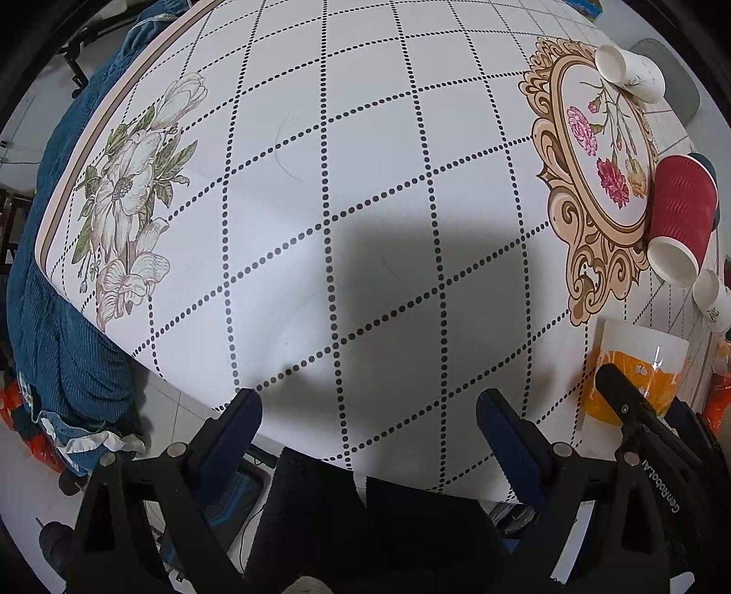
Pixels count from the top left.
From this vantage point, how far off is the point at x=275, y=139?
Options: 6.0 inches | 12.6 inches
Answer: 6.0 inches
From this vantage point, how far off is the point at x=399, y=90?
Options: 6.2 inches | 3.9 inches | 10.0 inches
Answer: 6.2 inches
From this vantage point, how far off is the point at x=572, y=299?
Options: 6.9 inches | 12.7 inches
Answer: 6.9 inches
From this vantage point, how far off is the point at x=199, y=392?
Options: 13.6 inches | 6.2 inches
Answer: 6.2 inches
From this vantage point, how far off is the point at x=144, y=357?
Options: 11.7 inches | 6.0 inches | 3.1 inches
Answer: 6.0 inches
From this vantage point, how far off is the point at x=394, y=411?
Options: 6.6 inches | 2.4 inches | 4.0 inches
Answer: 6.6 inches
